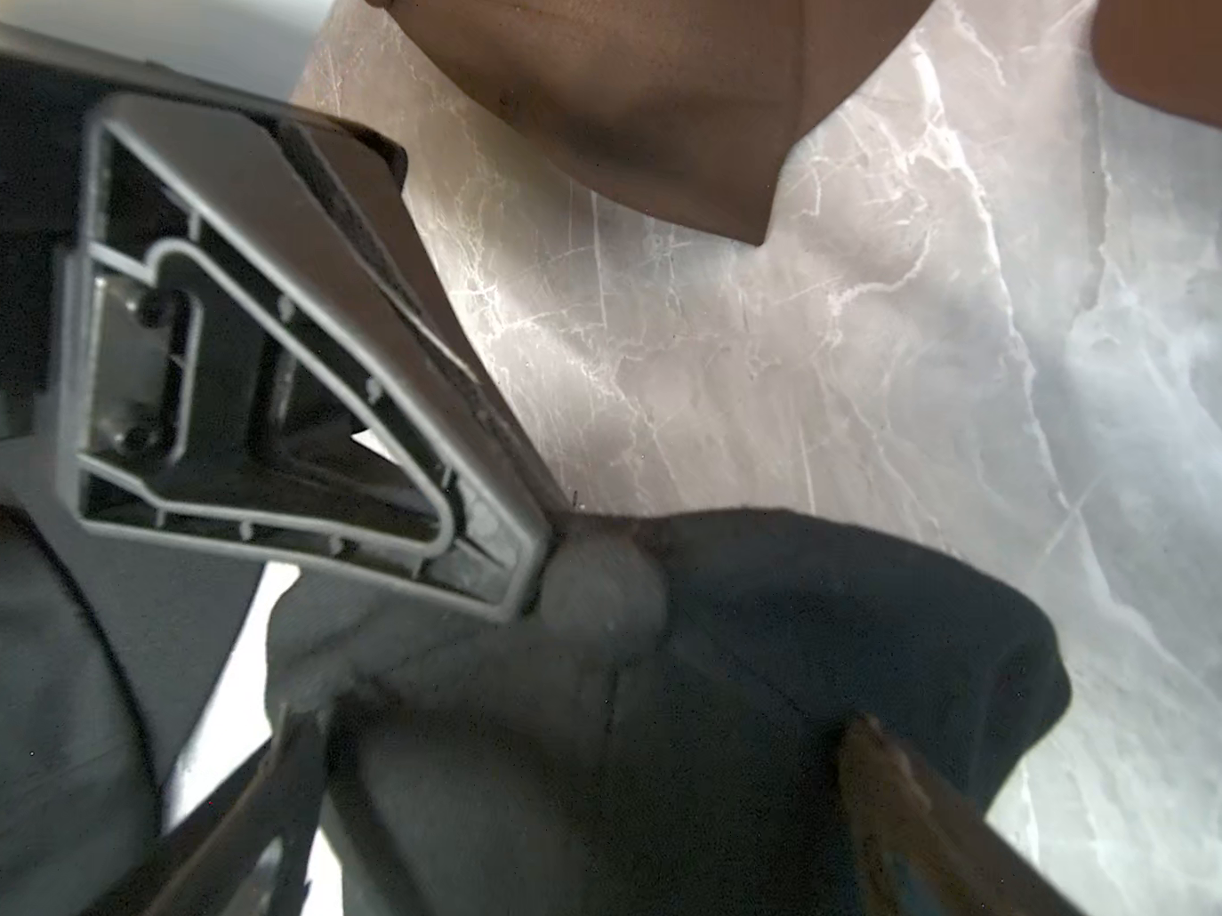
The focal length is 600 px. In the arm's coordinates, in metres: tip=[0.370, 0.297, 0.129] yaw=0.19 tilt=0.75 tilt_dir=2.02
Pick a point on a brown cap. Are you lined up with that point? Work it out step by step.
Brown cap: pixel (661, 23)
Where the gripper would land if lowered straight down: (583, 747)
Error right in the image ≈ 0.013 m
Error up in the image ≈ 0.173 m
Image right, in the arm's axes = (cos(yaw), sin(yaw)) = (cos(0.19), sin(0.19)) = (0.982, 0.189)
Image up, in the arm's axes = (-sin(yaw), cos(yaw)) = (-0.189, 0.982)
Move = error right × image right + error up × image up = 0.013 × (0.982, 0.189) + 0.173 × (-0.189, 0.982) = (-0.020, 0.172) m
Target = tip + move = (0.370, 0.297) + (-0.020, 0.172) = (0.350, 0.469) m
Length of the move = √((-0.020)² + 0.172²) = 0.173 m
Lined up (within 0.02 m)? 0.173 ≥ 0.02, so no
